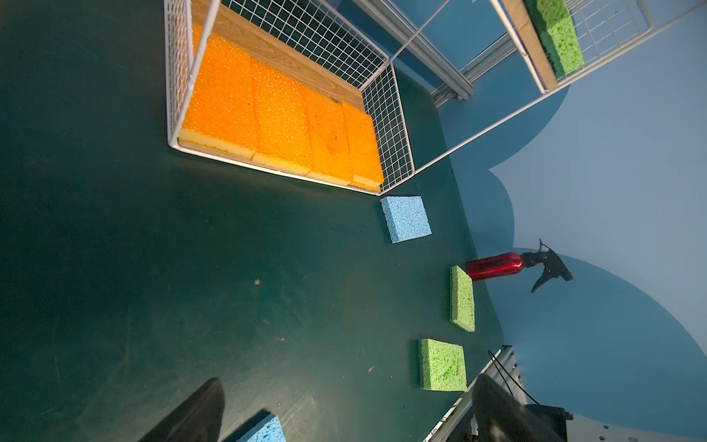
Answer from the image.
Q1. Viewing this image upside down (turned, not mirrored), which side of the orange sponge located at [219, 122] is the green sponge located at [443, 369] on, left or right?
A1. left

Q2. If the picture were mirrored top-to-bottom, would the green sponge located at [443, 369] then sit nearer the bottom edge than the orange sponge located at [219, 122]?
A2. no

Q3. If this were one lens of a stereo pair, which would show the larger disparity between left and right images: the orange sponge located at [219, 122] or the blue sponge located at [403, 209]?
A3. the orange sponge

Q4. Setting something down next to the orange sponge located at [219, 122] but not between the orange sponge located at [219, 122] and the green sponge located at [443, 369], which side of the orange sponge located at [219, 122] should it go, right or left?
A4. left

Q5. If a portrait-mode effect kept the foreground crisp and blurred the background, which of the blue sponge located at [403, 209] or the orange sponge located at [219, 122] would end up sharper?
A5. the orange sponge

